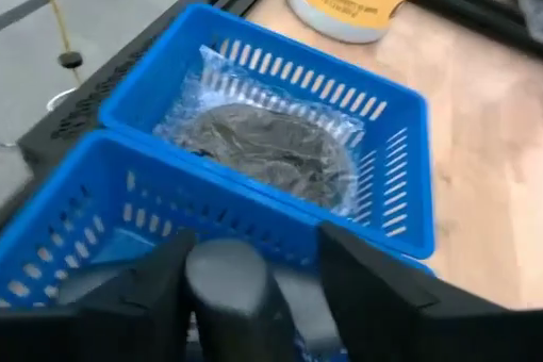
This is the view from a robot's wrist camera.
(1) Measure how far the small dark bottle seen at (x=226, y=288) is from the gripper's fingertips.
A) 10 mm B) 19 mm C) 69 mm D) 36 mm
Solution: D
